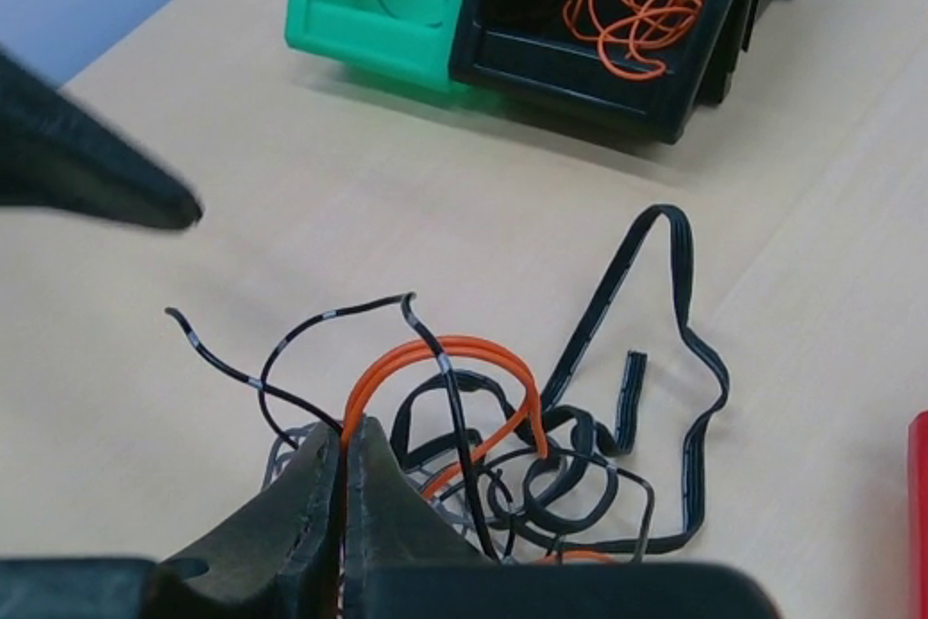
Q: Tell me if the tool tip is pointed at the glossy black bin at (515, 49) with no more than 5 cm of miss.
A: No
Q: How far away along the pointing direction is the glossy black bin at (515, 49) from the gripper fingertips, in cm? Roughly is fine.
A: ~24 cm
